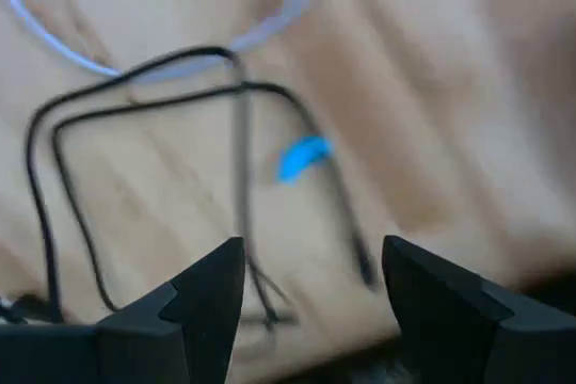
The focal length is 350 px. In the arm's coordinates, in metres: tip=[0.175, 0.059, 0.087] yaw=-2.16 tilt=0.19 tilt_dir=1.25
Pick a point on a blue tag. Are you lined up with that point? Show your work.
Blue tag: pixel (304, 157)
Where the gripper would land: (335, 154)
Gap right in the picture ≈ -0.018 m
Gap up in the picture ≈ -0.002 m
Picture right, in the arm's axes = (cos(yaw), sin(yaw)) = (cos(-2.16), sin(-2.16)) = (-0.556, -0.831)
Picture up, in the arm's axes = (-sin(yaw), cos(yaw)) = (0.831, -0.556)
Move = gap right · picture right + gap up · picture up = -0.018 · (-0.556, -0.831) + (-0.002) · (0.831, -0.556) = (0.008, 0.016) m
Goal = tip + move = (0.175, 0.059) + (0.008, 0.016) = (0.183, 0.075) m
Length of the move = √(0.008² + 0.016²) = 0.018 m
Lined up (within 0.02 m)? 0.018 < 0.02, so yes
